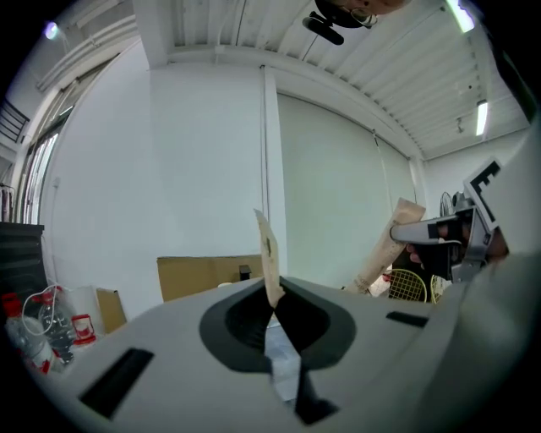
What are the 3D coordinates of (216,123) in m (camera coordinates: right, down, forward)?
(-0.352, -0.593, 0.682)

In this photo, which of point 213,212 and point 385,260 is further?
point 213,212

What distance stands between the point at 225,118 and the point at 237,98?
0.246 m

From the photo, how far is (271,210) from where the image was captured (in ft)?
2.313

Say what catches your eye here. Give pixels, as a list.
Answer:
- toothbrush (269, 254)

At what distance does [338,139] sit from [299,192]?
922mm

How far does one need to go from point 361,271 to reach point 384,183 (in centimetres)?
207.8

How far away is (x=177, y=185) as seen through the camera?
58.9cm

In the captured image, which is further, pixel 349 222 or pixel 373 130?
pixel 373 130

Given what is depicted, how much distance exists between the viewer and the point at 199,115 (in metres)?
0.648

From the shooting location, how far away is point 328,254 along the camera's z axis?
3.343 feet

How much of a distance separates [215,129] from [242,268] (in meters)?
0.819

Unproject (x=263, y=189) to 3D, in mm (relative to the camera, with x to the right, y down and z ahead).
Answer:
(-47, -155, 729)

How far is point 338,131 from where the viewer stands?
126.2 cm

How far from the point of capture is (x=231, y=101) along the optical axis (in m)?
0.723

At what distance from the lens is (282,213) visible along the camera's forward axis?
2.366 feet

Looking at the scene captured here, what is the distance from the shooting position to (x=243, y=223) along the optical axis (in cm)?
67.9

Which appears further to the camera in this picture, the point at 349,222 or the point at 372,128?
the point at 372,128
